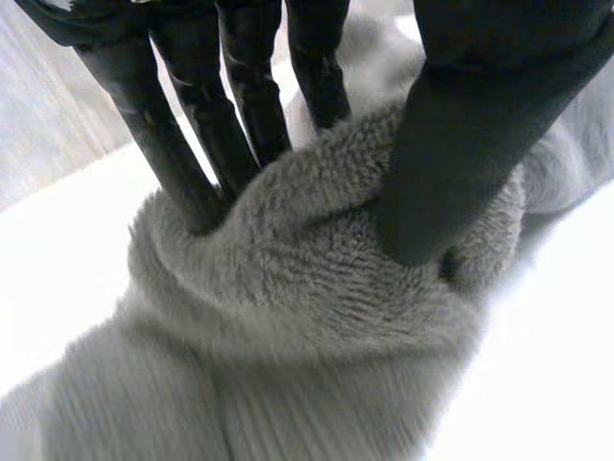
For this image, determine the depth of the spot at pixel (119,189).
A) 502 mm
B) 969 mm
A
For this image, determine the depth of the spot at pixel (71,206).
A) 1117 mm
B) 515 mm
B
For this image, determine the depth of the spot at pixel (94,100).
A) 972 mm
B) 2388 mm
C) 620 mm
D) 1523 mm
C
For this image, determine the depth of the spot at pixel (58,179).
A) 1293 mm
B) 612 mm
B
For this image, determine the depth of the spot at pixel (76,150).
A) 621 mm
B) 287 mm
A
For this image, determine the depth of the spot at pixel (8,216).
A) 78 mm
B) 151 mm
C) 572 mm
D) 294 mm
C
